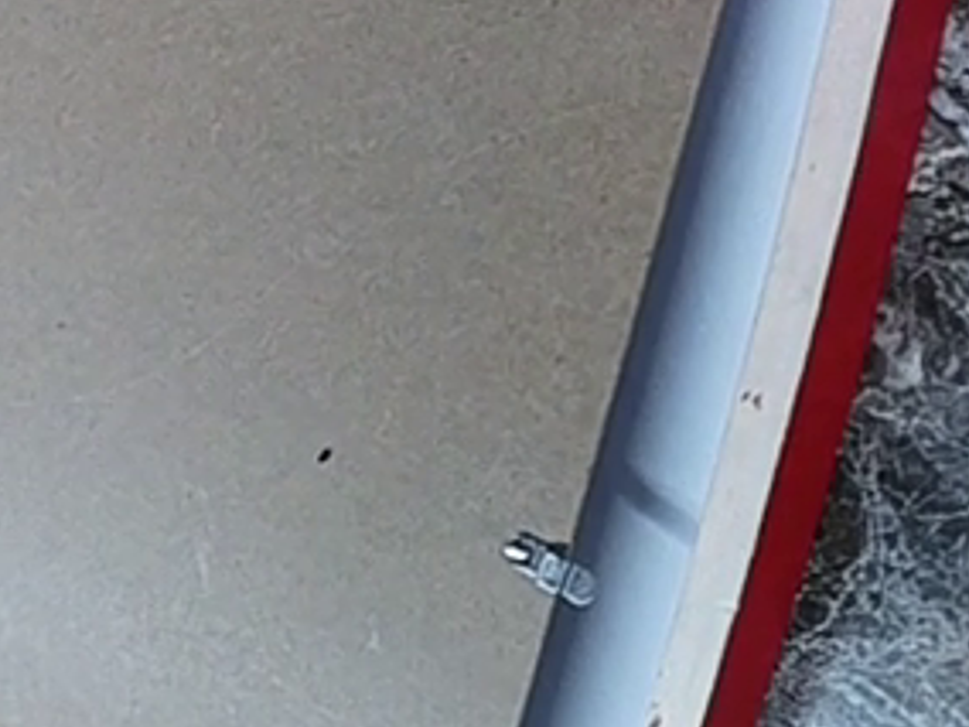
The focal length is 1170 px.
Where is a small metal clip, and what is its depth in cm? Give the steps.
Position in the image: (533, 558)
Endpoints: (520, 535), (590, 605)
Size in the image = sqrt((590 - 520)**2 + (605 - 535)**2) = 99 px
True size ~ 2.2 cm
Distance = focal length * true size / size in the image = 1170 * 2.2 / 99 = 26.0 cm
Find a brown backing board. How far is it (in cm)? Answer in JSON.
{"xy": [278, 100], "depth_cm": 27.2}
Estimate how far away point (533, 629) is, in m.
0.250
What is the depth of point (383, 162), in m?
0.262
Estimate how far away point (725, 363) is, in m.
0.253
